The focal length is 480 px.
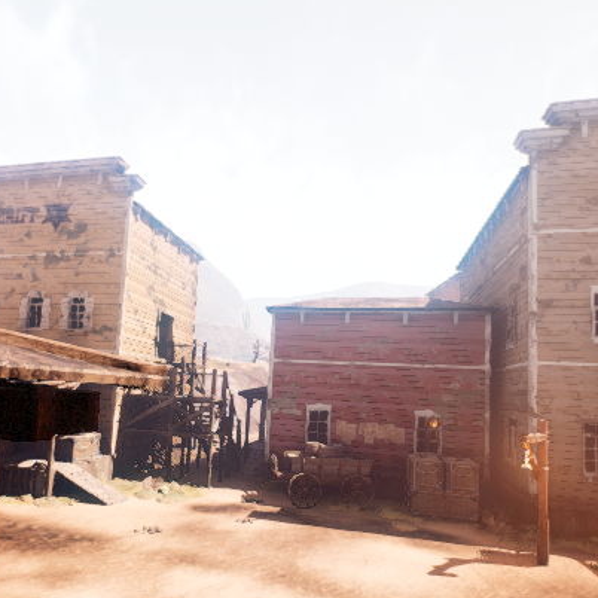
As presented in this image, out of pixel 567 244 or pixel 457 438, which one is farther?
pixel 457 438

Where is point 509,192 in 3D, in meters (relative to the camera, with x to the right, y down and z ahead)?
(7.14, -3.53, 18.05)

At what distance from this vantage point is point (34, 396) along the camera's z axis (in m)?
1.96

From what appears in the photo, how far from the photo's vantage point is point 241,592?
26.7ft

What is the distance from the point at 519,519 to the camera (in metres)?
15.4

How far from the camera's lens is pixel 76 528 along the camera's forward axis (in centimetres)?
1095

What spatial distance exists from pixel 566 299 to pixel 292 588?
38.3 feet

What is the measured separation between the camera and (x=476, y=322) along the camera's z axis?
18.3 metres

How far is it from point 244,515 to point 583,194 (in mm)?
14047

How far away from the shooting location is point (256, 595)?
8.12m

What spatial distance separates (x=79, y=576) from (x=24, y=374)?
8.83 meters

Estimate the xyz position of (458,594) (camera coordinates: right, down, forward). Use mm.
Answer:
(3081, 5795, 9117)

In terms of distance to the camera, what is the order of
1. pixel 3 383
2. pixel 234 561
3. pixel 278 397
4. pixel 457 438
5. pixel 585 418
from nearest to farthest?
pixel 3 383 → pixel 234 561 → pixel 585 418 → pixel 457 438 → pixel 278 397

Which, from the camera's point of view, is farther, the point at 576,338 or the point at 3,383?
the point at 576,338

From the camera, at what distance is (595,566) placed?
11.4 metres

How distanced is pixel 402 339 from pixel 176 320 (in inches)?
445

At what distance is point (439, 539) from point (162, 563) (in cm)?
762

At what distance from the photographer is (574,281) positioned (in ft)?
50.3

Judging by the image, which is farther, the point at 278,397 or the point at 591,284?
the point at 278,397

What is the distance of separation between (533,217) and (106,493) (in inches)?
621

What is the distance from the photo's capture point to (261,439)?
991 inches

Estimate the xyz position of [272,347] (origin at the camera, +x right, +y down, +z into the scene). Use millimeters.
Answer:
(-1141, 2043, 19112)

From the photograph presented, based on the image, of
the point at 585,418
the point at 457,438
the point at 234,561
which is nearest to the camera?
the point at 234,561
